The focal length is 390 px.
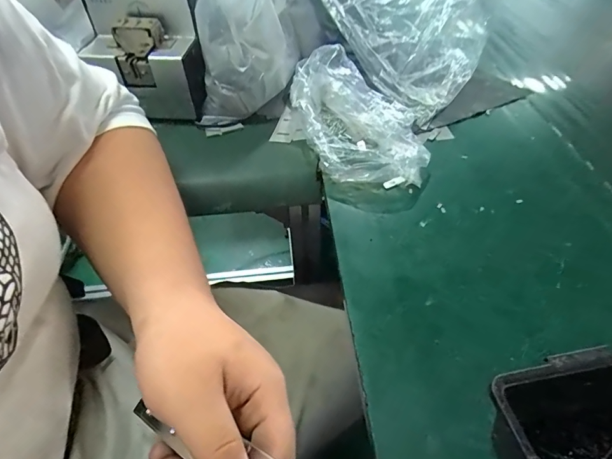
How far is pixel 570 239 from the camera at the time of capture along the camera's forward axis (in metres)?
0.352

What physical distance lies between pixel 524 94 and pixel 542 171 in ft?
0.447

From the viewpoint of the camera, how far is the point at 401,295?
1.017 ft

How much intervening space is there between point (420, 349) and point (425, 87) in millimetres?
375

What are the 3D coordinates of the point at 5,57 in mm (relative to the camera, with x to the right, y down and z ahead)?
(-181, -104, 235)

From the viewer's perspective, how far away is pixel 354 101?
44.2 centimetres

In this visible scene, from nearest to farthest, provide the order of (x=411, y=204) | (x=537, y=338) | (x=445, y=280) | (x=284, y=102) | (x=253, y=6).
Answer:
(x=537, y=338)
(x=445, y=280)
(x=411, y=204)
(x=253, y=6)
(x=284, y=102)

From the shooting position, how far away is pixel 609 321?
11.50 inches

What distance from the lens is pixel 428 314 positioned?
30.2 cm

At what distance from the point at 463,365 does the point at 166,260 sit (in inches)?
8.51

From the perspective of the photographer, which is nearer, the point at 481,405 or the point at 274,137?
the point at 481,405

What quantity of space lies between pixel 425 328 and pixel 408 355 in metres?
0.028

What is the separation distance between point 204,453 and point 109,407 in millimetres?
128

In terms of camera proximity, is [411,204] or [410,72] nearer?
[411,204]

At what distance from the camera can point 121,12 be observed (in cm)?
44.5

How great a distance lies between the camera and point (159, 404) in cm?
19.2

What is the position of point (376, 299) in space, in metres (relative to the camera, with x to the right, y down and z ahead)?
(0.056, 0.055, 0.309)

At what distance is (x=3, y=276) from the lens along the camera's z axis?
0.191 metres

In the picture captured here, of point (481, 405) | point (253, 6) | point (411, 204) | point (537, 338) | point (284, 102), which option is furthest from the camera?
point (284, 102)

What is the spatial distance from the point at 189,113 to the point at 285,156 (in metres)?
0.135

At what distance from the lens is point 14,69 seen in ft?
0.789

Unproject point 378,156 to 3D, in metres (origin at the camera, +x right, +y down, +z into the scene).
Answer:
(0.075, -0.075, 0.402)

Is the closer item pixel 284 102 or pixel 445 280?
pixel 445 280
